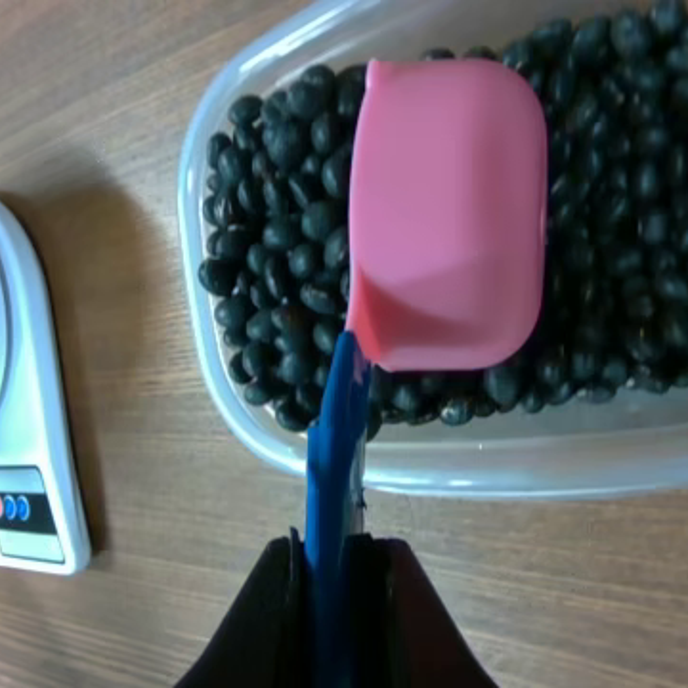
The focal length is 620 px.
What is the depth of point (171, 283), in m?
0.287
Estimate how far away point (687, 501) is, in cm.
18.0
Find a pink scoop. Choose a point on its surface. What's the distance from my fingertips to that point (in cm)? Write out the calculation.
Where the fingertips would meet: at (342, 570), depth ≈ 9.5 cm
Pink scoop: at (446, 211), depth ≈ 12.0 cm
Ahead = object depth − fingertip depth = 12.0 − 9.5 = 2.5 cm
Right of the fingertips ≈ 2.0 cm
Down from the fingertips ≈ -6.0 cm
Straight-line distance = √(ahead² + right² + down²) = √(2.5² + 2.0² + (-6.0)²) = 6.8 cm
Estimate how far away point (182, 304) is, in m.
0.284
